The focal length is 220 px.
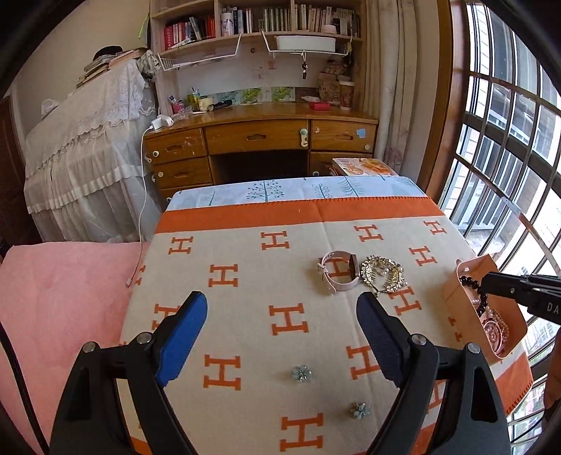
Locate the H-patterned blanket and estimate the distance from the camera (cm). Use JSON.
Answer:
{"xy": [245, 315], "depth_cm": 27.1}

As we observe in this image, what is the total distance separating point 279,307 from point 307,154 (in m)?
0.89

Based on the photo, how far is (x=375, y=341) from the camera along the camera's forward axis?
84 millimetres

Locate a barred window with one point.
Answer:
(508,158)

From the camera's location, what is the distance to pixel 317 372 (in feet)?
0.69

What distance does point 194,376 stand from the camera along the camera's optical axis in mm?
207

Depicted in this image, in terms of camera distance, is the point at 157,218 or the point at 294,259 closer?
the point at 294,259

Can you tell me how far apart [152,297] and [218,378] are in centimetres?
16.7

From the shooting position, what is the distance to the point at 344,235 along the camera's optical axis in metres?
0.38

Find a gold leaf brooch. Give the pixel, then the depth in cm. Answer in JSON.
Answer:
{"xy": [383, 275], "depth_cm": 30.5}

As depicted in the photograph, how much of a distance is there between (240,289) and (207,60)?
48.33 inches

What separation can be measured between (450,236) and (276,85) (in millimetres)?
1348

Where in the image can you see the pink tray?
(470,273)

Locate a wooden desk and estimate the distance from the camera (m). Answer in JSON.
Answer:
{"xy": [259, 137], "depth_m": 0.927}

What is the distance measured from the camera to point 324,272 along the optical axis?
0.30m

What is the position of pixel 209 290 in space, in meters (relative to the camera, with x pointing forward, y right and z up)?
(0.301, -0.103, -0.078)

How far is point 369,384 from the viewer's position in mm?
191

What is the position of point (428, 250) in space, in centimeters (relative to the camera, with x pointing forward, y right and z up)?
(33.6, 28.2, -2.5)

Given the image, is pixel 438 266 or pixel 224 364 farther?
pixel 438 266

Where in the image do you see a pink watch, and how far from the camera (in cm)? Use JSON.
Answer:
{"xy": [338, 277], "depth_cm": 31.1}

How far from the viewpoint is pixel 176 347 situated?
0.07m

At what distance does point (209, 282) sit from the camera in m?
0.31

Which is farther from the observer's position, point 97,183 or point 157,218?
point 157,218
